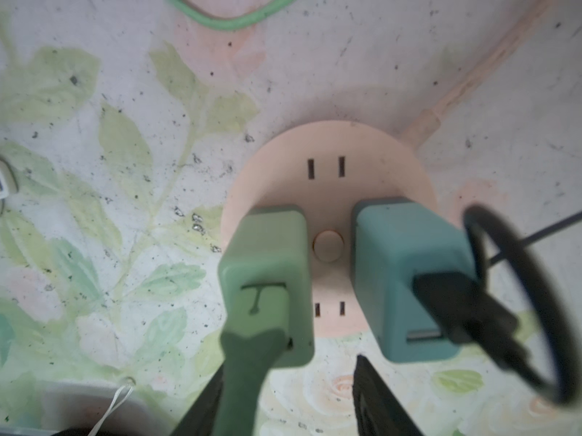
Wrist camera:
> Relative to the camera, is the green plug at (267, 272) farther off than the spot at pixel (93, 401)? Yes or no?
No
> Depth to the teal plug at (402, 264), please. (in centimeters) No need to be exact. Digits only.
6
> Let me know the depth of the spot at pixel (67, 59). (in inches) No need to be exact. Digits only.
5
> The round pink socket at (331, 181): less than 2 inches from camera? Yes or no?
No
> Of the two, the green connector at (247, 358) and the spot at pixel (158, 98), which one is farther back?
spot at pixel (158, 98)
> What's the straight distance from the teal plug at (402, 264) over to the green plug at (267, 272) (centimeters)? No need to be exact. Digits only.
4
